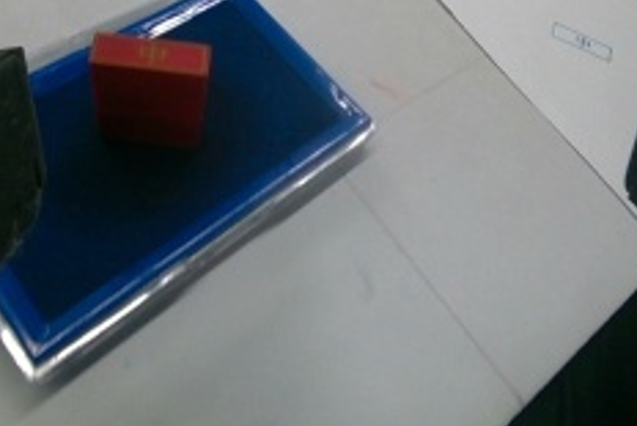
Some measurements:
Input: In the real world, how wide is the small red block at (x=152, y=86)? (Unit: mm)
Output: 32 mm.
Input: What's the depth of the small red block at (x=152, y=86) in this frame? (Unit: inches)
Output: 6.7 in.
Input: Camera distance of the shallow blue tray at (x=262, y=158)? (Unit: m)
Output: 0.203 m.
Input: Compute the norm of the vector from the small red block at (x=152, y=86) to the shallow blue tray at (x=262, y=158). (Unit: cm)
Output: 5.0 cm.
